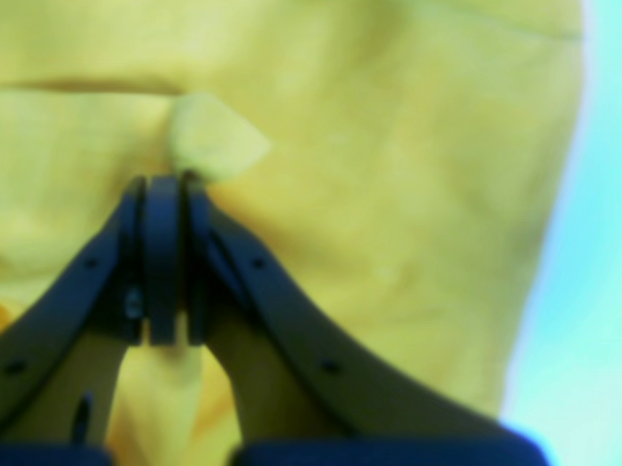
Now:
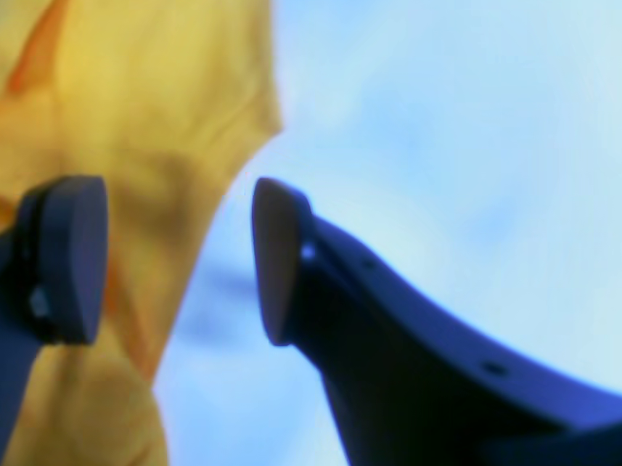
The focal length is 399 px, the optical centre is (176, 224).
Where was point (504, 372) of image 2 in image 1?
on the gripper
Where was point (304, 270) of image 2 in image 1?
on the gripper
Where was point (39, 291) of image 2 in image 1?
on the gripper
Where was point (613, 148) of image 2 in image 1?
out of view
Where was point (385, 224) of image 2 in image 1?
out of view
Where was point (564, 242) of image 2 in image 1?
out of view
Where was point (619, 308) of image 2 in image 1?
out of view
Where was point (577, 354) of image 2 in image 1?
out of view
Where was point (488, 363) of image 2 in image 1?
on the gripper
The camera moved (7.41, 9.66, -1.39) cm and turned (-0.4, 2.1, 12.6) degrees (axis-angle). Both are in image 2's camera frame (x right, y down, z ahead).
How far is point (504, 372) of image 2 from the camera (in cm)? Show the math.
Same point in image 1: it moves with the camera, so can't triangulate
Depth by eye ~ 5.0 cm
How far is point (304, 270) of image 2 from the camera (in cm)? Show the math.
Same point in image 1: it moves with the camera, so can't triangulate
Depth by eye ~ 7.9 cm
